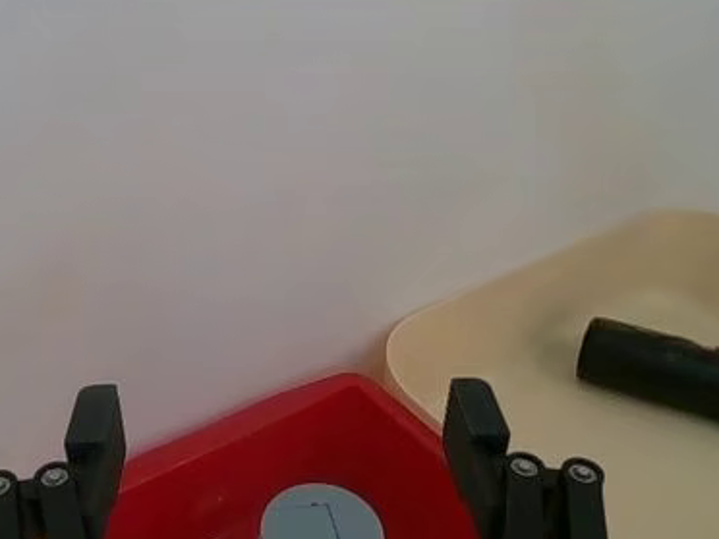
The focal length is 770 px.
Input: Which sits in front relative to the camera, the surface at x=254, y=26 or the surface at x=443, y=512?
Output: the surface at x=254, y=26
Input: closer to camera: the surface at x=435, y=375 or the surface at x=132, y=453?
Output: the surface at x=132, y=453
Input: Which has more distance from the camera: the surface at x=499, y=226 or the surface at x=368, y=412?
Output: the surface at x=499, y=226
